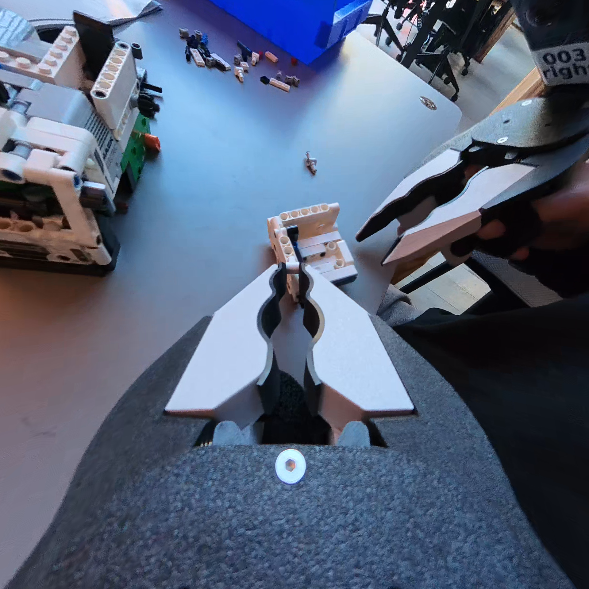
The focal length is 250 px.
[request] What's the z-distance of the blue bin @ (286,22) from the camera (centimeters)? Digits only.
[reply] 31.3
[request] Depth-wise, which is further back, point (364,325) or the small white sub-assembly @ (313,237)?
[reply] small white sub-assembly @ (313,237)
[request] What's the distance from my viewpoint to point (53,292) (centimeters)? Digits only.
[reply] 13.7
[request] Point (87,561) — depth (centimeters)? Digits only.
[reply] 3.8
[request] For this image, is point (62,316) less than 6 cm away from the camera?
[reply] no
[request] How far away does point (25,9) sit from the point where this was shot (centimeters)? Digits only.
[reply] 20.3
[request] Where along the depth axis is point (35,22), counting from the camera (centimeters)? Digits only.
[reply] 19.6
[request] How far does the camera sit from point (477,233) (centimeters)? Digits only.
[reply] 18.1
